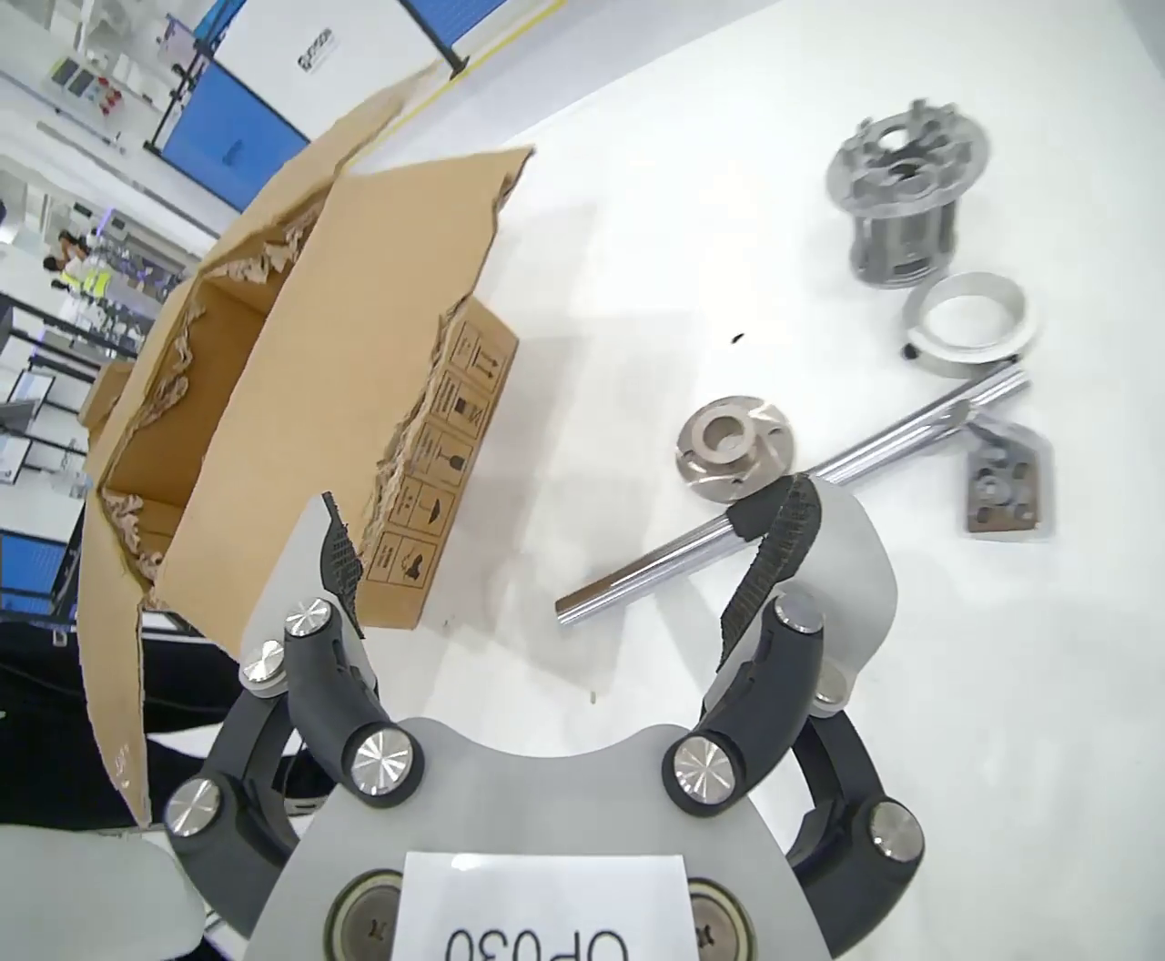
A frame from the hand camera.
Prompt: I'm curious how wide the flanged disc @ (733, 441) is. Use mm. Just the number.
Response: 58

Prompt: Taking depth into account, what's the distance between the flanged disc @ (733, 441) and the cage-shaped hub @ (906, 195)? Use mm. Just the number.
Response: 121

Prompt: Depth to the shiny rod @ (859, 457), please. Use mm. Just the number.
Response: 182

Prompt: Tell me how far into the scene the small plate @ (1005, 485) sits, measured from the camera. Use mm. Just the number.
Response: 152

